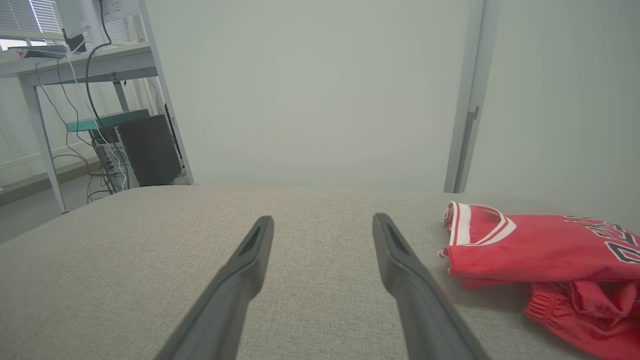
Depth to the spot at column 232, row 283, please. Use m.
About 0.078 m.
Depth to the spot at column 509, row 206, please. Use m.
About 0.419 m.
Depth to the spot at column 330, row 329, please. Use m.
About 0.235 m.
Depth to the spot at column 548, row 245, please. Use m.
About 0.224 m.
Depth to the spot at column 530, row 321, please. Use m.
About 0.228 m.
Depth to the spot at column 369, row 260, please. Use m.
About 0.308 m.
